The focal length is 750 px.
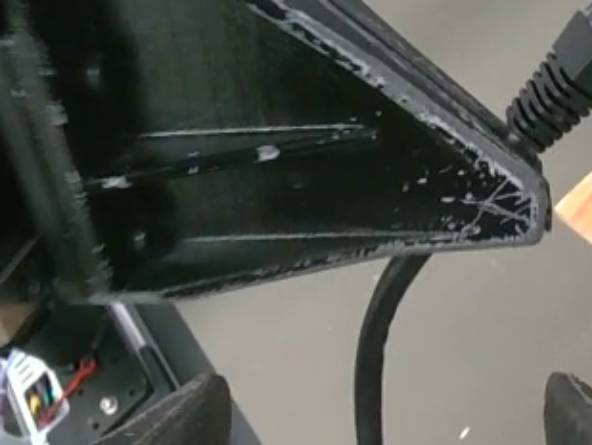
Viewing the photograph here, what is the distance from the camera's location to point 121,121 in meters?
0.13

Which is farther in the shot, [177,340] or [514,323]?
[177,340]

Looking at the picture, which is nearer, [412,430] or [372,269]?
[412,430]

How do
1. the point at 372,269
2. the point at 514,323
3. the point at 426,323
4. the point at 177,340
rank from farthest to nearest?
the point at 177,340 > the point at 372,269 > the point at 426,323 > the point at 514,323

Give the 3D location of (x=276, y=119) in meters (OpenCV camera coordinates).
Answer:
(-0.003, -0.017, 0.128)

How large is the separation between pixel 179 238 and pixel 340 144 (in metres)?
0.03

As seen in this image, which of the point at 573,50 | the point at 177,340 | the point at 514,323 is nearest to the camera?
the point at 573,50

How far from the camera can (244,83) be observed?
0.409ft

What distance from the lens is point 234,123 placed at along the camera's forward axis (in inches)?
5.05

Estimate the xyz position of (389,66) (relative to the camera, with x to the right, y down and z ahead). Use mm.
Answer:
(16, -25, 124)

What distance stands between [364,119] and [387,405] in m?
0.41

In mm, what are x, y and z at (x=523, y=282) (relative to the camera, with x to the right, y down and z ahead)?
(156, 41, 498)

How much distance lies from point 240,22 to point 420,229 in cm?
4.7

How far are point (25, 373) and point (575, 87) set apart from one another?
2.200ft

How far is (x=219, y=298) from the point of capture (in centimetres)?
63.8

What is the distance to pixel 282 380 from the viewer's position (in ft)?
1.85

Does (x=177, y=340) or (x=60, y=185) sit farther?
(x=177, y=340)

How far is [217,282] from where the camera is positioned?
13.6 cm

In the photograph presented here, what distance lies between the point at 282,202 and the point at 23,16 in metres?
0.05

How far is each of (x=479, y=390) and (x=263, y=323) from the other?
0.633 ft

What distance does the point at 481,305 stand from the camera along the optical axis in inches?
19.94

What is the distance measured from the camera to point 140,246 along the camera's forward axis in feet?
0.45

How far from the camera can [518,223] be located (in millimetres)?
136
